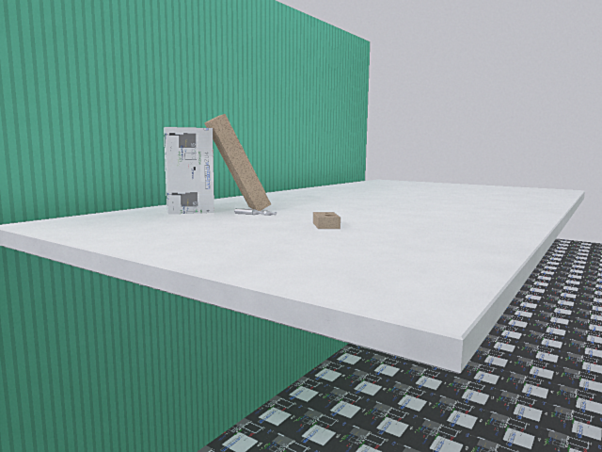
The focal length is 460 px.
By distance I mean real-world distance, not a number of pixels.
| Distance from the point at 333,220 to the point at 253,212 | 213 mm |
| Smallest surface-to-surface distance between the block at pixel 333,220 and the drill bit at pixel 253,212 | 102 mm |
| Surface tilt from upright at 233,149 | 0° |
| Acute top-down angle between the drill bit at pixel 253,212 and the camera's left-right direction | 19° |
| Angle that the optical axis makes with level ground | 10° |
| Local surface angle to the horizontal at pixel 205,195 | 90° |
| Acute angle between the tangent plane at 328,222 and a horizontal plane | 90° |
